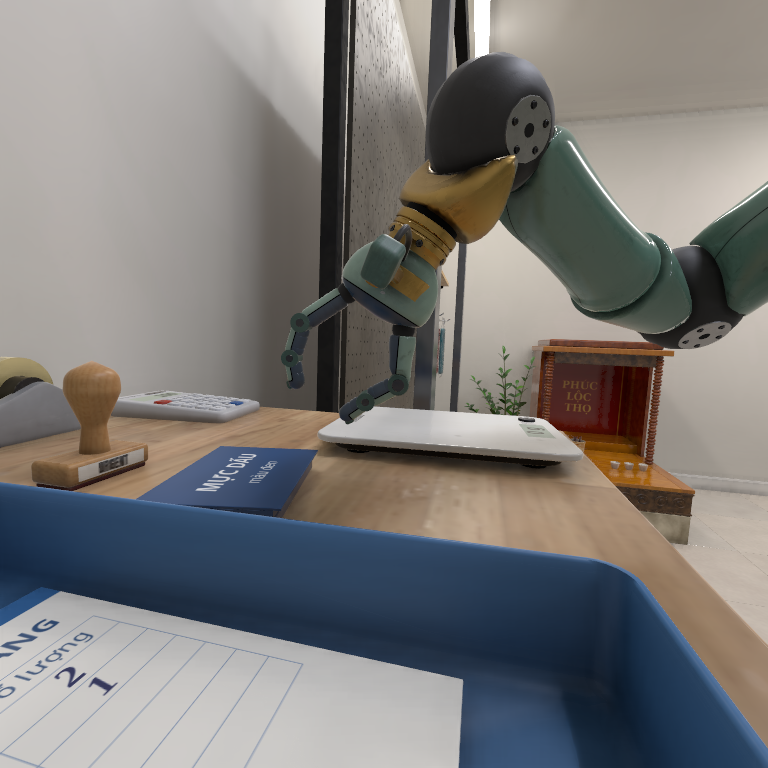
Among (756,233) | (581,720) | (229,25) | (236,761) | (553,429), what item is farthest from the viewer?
(229,25)

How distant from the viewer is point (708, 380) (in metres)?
2.887

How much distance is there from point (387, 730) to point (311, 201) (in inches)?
47.55

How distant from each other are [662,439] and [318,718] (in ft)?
11.689

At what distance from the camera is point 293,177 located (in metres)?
1.018

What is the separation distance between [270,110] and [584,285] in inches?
35.11

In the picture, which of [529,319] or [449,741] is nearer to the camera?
[449,741]

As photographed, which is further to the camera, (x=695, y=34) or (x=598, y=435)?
(x=598, y=435)

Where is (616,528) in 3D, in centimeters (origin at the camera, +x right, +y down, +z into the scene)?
(12.8, 8.0, 22.5)

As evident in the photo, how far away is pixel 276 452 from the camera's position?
0.972ft

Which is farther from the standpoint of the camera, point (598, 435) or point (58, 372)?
point (598, 435)

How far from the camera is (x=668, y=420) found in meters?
2.967

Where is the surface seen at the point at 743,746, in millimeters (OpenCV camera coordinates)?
(54, 55, 62)

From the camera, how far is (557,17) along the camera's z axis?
6.634 feet

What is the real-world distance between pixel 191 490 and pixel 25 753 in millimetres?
139

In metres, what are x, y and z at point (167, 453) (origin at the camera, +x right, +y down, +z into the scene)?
(-0.177, 0.057, 0.334)

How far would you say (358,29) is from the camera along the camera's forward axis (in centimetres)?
67.9

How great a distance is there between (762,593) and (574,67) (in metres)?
2.827

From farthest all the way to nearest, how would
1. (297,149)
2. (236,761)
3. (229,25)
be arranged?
(297,149)
(229,25)
(236,761)

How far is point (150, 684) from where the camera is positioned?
10.1 centimetres

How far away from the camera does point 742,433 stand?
112.92 inches

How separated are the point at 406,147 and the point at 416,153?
6.76 inches

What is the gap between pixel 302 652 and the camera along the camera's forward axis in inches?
4.45
